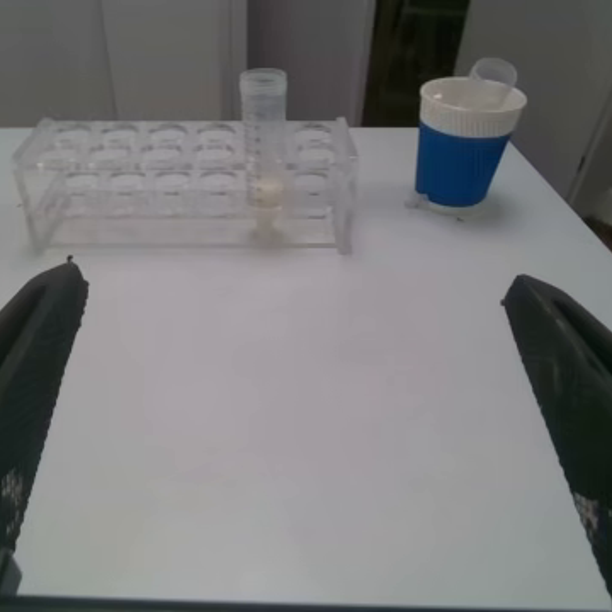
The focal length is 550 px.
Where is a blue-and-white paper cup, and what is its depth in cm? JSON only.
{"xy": [463, 133], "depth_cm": 40.8}
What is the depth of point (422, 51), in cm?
266.9
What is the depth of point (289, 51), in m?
1.189
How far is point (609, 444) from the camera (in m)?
0.086
